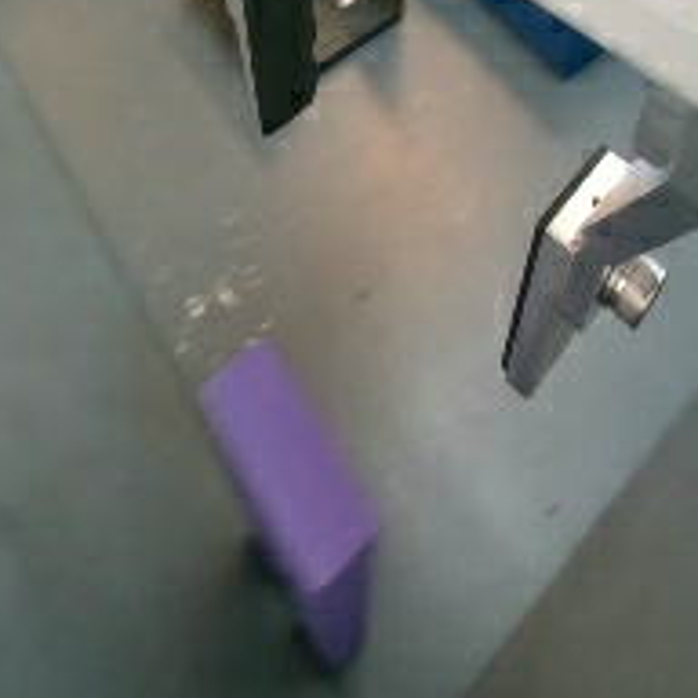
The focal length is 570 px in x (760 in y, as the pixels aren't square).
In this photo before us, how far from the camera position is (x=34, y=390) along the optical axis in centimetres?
20.7

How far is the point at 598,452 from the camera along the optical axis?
254 mm

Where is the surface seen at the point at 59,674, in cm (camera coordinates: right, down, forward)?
(-7.8, 6.6, 15.7)

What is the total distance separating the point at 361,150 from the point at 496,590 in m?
0.19

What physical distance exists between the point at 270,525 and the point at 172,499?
0.09 metres

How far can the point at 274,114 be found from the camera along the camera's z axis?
0.507 ft

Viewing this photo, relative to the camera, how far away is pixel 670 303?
284mm

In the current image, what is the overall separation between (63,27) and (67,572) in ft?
1.00

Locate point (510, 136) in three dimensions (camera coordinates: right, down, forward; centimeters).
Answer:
(9.6, -9.5, 33.1)

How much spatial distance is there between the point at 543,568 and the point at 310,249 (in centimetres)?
16.1

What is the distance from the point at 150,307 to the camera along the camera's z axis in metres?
0.29

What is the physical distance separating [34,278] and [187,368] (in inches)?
2.77

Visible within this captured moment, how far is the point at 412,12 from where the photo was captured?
0.38 m

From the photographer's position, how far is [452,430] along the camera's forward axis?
10.19 inches

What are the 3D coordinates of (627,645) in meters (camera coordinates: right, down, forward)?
(0.092, 0.074, 0.186)

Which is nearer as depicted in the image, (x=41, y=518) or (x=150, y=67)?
(x=41, y=518)

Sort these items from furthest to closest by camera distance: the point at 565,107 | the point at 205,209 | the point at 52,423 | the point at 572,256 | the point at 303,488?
the point at 565,107 > the point at 205,209 > the point at 52,423 > the point at 303,488 > the point at 572,256

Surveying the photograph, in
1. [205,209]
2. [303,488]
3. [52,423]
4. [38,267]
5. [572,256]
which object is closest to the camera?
[572,256]

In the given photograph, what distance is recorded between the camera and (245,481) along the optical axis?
0.15 metres

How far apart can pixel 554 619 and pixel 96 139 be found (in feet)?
1.00

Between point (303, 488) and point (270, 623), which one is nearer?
point (303, 488)

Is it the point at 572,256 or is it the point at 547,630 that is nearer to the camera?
the point at 572,256

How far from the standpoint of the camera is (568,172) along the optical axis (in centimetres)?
31.9
